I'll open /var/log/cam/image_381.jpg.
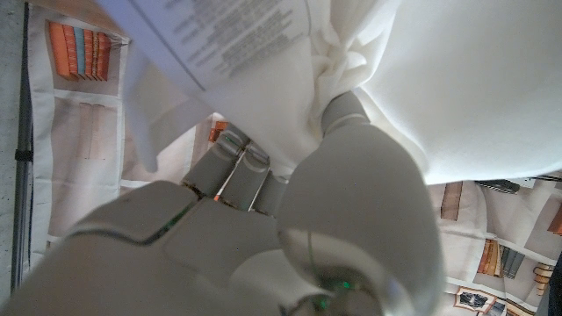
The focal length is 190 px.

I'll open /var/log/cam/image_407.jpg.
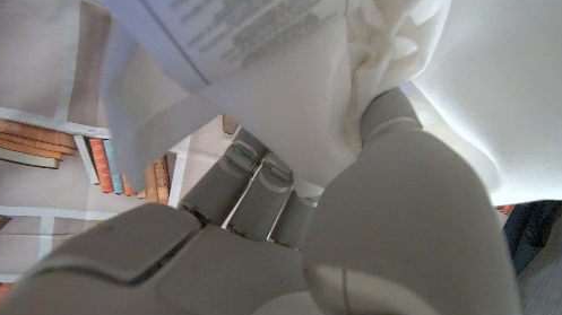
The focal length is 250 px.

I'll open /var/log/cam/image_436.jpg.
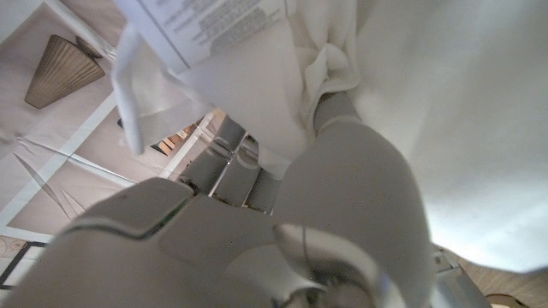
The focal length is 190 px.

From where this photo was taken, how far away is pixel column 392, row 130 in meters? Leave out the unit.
0.115
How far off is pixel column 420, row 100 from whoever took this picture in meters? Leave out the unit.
0.104
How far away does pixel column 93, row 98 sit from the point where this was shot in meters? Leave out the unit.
0.374
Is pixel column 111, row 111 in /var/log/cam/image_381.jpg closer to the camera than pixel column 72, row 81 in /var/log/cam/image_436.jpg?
No
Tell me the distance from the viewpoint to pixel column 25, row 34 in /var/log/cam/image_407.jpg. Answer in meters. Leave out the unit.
0.462
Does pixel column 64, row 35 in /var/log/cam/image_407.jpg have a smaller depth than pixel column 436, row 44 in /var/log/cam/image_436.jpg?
No
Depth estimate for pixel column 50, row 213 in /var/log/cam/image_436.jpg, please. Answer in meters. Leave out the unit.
0.376
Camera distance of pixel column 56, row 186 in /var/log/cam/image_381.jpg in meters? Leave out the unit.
0.510
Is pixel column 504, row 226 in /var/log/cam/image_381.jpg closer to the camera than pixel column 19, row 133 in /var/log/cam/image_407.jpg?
No
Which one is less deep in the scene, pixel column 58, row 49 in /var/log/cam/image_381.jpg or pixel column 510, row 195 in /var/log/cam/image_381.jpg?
pixel column 58, row 49 in /var/log/cam/image_381.jpg
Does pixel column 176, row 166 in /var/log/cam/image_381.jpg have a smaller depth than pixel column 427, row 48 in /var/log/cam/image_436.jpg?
No
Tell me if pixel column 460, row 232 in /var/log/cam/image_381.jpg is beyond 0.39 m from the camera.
Yes
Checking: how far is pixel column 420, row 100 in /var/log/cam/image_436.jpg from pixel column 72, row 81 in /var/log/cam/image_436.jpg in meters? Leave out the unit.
0.527
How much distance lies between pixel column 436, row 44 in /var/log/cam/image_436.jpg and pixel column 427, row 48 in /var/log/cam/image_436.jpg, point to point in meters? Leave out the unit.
0.003
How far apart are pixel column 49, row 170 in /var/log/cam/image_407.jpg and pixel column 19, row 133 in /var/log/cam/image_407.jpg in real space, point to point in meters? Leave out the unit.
0.065
